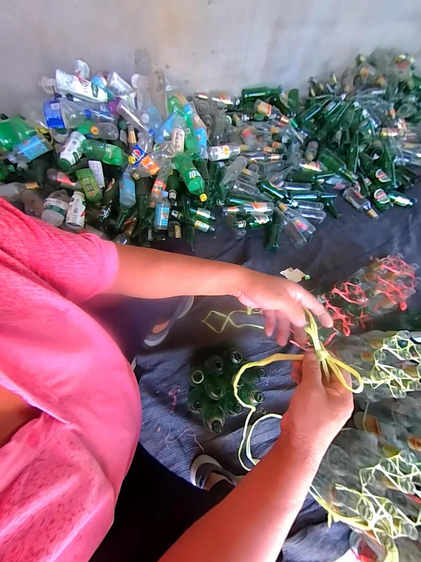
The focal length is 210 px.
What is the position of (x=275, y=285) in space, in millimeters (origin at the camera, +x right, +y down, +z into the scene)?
(103, 7, 328)

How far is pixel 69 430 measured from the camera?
231 mm

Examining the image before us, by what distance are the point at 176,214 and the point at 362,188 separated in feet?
3.772

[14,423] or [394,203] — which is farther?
[394,203]

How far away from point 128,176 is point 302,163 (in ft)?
3.381

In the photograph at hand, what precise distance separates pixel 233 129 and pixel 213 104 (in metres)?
0.194

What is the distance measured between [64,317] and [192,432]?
0.690 m

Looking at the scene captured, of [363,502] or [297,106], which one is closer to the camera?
[363,502]

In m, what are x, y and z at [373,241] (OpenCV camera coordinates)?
(0.931, -0.224, 1.183)

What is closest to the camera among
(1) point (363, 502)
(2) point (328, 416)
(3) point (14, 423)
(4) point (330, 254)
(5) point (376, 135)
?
(3) point (14, 423)

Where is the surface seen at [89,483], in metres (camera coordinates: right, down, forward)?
(-0.128, 0.214, 0.220)

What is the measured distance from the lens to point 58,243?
0.281m

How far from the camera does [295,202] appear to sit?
3.890 feet

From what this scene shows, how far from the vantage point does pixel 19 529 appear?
0.532 feet

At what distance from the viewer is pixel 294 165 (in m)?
1.266

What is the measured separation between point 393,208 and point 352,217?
0.283m

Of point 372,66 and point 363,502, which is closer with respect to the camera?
point 363,502

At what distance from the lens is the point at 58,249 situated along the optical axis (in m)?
0.281

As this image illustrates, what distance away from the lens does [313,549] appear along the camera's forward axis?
2.076 feet

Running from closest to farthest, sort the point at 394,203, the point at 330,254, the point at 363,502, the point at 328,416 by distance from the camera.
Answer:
the point at 328,416
the point at 363,502
the point at 330,254
the point at 394,203

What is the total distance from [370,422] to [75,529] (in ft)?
3.047

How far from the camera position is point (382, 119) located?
143.4cm

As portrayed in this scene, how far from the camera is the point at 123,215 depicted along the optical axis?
2.991 feet
